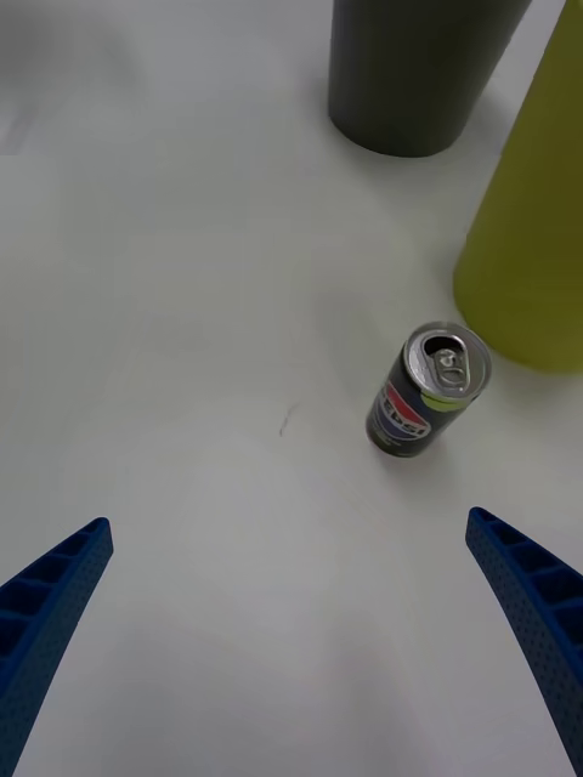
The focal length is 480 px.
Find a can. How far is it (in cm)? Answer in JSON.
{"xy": [428, 389], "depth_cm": 26.5}
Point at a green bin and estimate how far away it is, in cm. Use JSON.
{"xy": [535, 244], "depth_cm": 31.1}
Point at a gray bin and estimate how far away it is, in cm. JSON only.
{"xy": [420, 73], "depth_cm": 42.5}
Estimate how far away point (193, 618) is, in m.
0.283
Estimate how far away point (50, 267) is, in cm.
38.7
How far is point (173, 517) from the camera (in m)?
0.309
